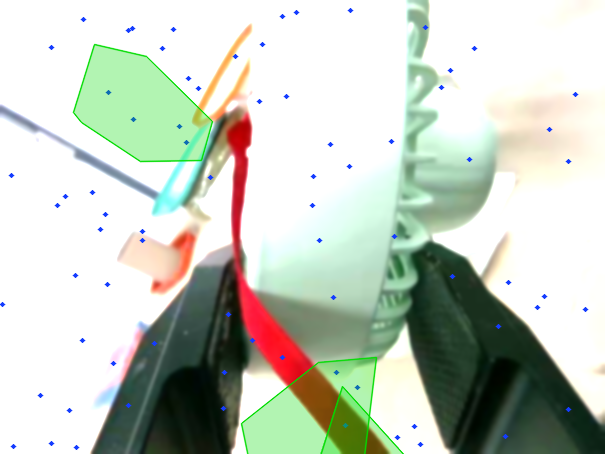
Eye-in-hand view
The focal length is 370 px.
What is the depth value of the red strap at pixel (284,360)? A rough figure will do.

6 cm

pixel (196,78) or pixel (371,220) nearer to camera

Pixel (371,220)

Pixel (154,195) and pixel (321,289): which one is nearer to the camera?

Pixel (321,289)

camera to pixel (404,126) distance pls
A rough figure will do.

6 cm

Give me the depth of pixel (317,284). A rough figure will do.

7 cm

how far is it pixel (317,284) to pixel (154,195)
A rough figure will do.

89 cm

